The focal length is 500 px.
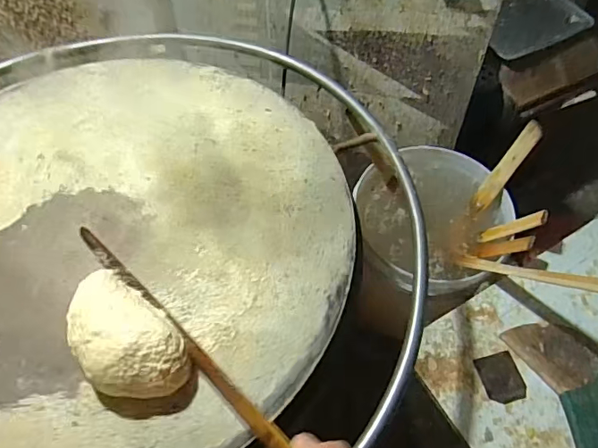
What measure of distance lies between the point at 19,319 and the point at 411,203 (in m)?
0.494

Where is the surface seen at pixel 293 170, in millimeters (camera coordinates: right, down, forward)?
(-7, -72, 678)

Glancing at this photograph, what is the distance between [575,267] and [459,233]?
0.199 meters

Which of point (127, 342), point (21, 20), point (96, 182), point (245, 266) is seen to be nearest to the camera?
point (127, 342)

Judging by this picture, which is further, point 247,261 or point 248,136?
point 248,136

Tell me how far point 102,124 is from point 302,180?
30.4 centimetres

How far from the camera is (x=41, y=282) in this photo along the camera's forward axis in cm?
59.8

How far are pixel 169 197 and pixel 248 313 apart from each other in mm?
196

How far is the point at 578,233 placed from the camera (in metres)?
0.852

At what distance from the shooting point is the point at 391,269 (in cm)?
81.9

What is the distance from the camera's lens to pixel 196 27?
1.006 meters

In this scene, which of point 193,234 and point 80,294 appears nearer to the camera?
point 80,294

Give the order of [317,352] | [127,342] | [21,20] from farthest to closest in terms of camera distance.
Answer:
[21,20]
[317,352]
[127,342]

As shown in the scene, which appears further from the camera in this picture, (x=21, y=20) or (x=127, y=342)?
(x=21, y=20)

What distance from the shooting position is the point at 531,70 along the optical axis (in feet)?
4.152

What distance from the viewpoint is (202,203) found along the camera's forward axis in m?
0.655

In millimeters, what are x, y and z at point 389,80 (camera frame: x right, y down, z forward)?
(183, -290, 1000)

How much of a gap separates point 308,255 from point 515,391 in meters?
0.373

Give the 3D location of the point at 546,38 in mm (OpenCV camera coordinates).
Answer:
(649, -486, 1271)

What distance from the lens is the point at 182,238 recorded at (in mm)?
624

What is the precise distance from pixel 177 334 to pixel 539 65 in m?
1.179

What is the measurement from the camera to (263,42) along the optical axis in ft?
3.283

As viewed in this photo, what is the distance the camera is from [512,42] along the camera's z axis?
4.169 feet
